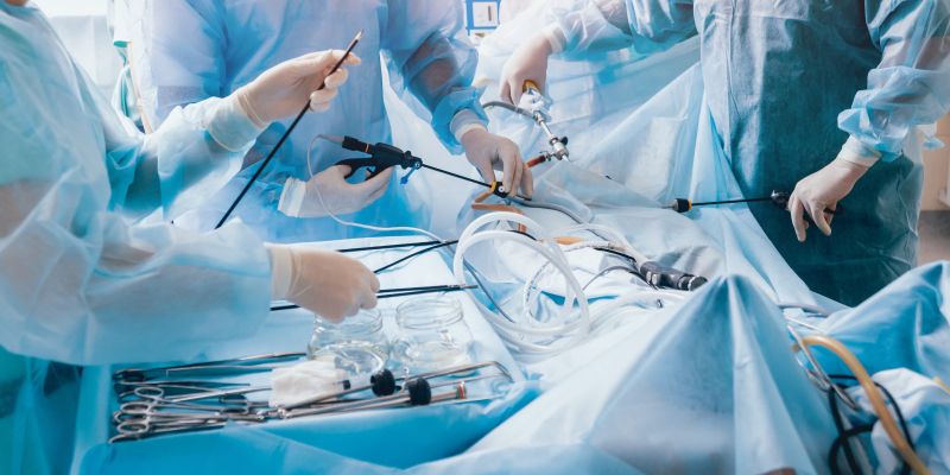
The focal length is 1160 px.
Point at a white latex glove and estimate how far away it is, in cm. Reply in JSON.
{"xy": [293, 87], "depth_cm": 157.0}
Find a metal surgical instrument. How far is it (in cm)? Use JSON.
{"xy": [208, 367], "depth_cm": 126.2}
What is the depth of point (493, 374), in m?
1.238
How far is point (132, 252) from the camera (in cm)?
117.1
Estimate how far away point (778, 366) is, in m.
1.088
